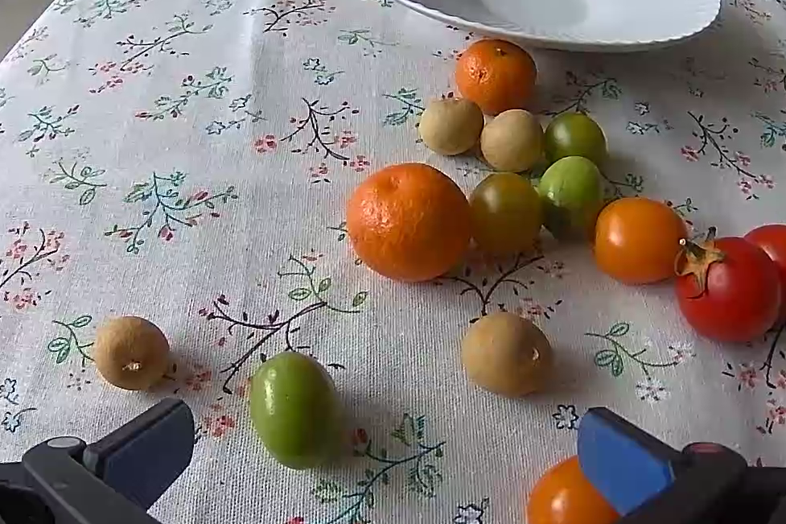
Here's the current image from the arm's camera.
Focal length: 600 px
**In a top-to-bottom list of what's in the photo, would the mandarin seen at 410,216 be placed ahead of the olive-yellow small fruit seen at 450,125?**
no

**To shift the view from the orange tomato seen at 638,233 toward the olive-yellow small fruit seen at 450,125, should the camera pan right or left?**
left

**Told to pick the object farther left in the photo, which should the robot choose: the orange tomato seen at 638,233 or the olive-yellow small fruit seen at 450,125?**
the olive-yellow small fruit

**If the image is revealed gradually from the bottom up, which of the orange tomato seen at 638,233 or the olive-yellow small fruit seen at 450,125 appears last?**
the olive-yellow small fruit

